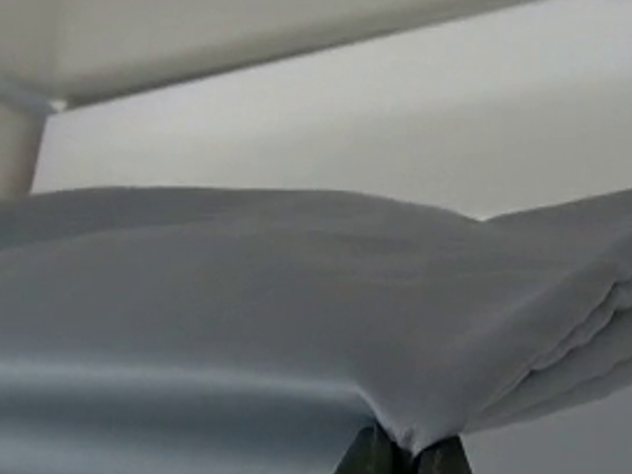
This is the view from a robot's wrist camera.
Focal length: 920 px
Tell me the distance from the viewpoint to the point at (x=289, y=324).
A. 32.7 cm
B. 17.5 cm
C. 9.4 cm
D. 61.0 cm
B

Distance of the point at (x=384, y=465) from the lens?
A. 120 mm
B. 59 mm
A

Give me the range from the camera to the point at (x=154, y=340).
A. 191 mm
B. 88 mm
A

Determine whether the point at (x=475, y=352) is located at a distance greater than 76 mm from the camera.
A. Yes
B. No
A

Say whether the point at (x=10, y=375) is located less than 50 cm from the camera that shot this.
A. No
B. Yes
B

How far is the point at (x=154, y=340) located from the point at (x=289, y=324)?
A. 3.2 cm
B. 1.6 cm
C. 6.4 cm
A

